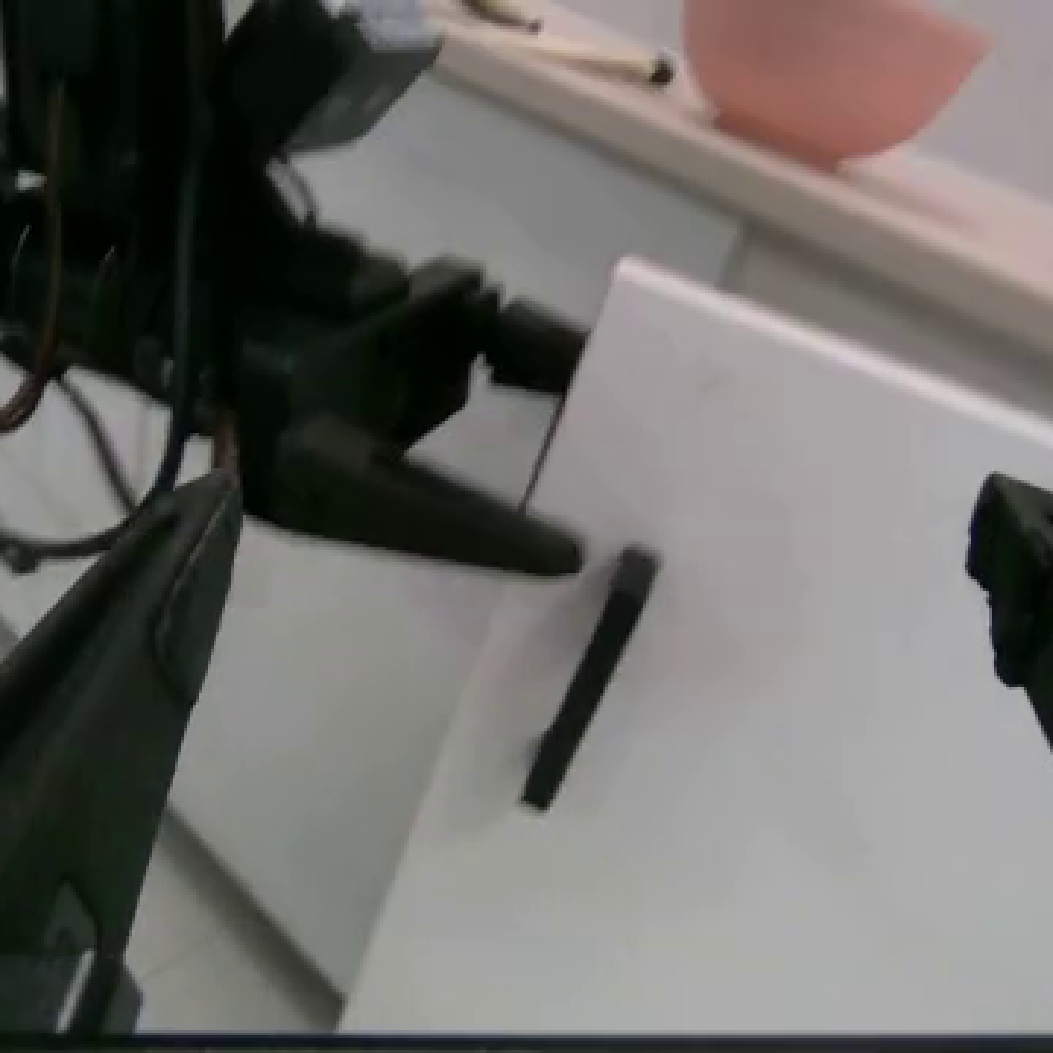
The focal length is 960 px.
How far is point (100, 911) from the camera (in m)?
0.085
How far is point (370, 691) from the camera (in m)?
0.623
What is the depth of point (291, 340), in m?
0.230
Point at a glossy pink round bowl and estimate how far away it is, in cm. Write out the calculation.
Pixel: (832, 74)
Opposite edges: (700, 83), (963, 83)
Size in pixels = 963 − 700 = 263 px
Real size ≈ 11.4 cm
Distance from the camera = focal length × real size ÷ size in pixels = 960 × 11.4 ÷ 263 = 41.6 cm
